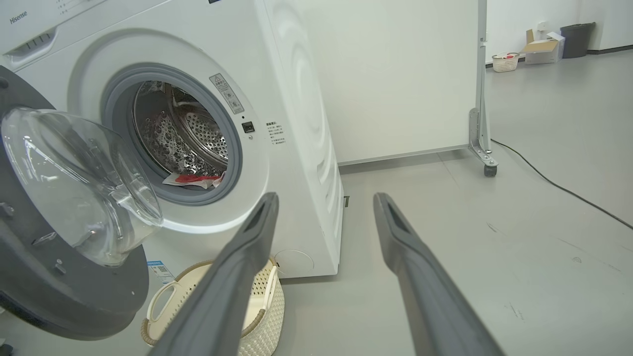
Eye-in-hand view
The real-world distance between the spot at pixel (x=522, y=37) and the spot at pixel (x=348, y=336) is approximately 3358 millimetres.
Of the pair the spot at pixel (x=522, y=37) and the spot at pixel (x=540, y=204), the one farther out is the spot at pixel (x=522, y=37).
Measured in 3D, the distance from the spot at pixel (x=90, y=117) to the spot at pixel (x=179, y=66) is 248 millimetres.
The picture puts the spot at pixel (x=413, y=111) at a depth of 1001 millimetres.
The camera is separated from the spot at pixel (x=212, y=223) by 630 millimetres.
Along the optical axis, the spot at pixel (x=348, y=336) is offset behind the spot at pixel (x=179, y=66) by 78 millimetres.
